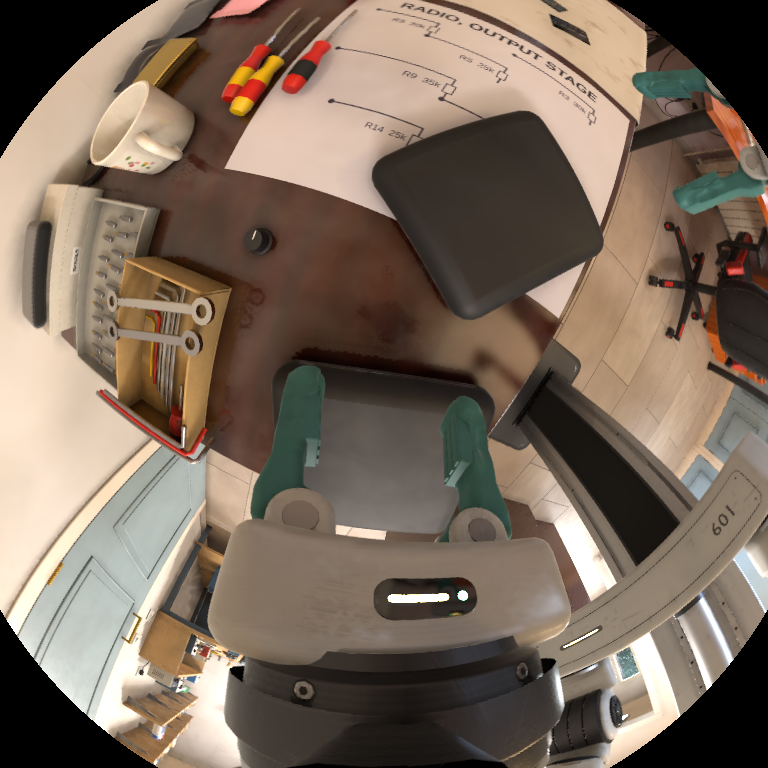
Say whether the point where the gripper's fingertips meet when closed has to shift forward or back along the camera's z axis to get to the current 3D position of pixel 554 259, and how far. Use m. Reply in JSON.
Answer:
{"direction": "forward", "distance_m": 0.042}

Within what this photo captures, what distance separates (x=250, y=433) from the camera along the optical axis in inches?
10.98

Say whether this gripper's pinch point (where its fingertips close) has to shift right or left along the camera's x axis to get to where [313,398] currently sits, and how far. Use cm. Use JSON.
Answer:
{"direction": "left", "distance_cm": 2.8}

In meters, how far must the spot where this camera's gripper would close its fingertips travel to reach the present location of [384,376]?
0.10

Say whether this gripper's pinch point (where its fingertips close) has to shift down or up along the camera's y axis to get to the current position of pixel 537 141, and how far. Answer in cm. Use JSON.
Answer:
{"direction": "up", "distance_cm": 20.0}

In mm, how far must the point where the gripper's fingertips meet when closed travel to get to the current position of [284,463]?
61

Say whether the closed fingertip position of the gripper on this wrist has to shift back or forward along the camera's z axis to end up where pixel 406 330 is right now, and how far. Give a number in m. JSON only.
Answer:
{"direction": "forward", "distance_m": 0.109}

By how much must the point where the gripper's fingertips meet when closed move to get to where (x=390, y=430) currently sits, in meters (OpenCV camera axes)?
(0.004, 0.030, 0.096)

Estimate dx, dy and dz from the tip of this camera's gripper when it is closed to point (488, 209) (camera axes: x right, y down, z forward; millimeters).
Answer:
(74, -133, 31)

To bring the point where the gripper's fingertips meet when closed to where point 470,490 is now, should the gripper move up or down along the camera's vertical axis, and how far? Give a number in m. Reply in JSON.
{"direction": "down", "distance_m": 0.028}

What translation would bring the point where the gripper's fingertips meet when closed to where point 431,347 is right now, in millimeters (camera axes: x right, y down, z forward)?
(42, -41, 114)

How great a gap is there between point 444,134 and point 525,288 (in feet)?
0.45

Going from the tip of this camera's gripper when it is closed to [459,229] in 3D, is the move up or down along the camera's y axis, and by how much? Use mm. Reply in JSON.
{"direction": "up", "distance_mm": 116}

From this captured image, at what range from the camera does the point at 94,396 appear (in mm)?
370

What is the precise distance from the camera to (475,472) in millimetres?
88

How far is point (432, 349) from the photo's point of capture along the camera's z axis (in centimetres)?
23.8

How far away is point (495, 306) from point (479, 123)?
153mm

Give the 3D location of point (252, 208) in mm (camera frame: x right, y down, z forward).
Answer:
(-119, -159, 187)

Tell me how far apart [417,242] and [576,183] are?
0.503 ft

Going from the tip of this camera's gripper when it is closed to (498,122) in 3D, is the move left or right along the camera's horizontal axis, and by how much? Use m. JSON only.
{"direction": "right", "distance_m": 0.087}
